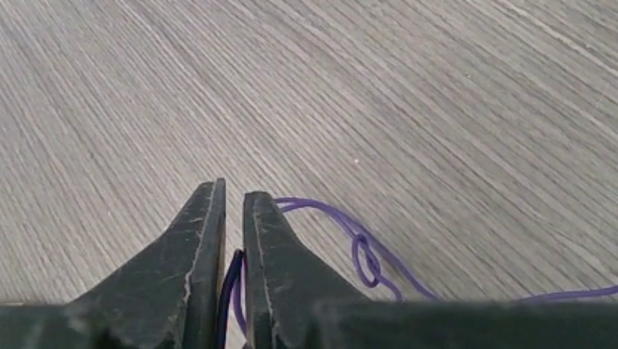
Give the 3D distance separating point (523, 17) and point (283, 232). Use cm.
Answer: 16.2 centimetres.
Give me the depth of point (517, 291). Use cm.
Answer: 21.3 centimetres.
Roughly how far is point (603, 31) from point (517, 291) in the actual scene in cm?
Answer: 9.2 centimetres.
From where the camera stands, is point (391, 0) or point (606, 232) closer?
Answer: Point (606, 232).
Can you tell if point (603, 31) is more than 50 centimetres away from the camera?
Answer: Nope.
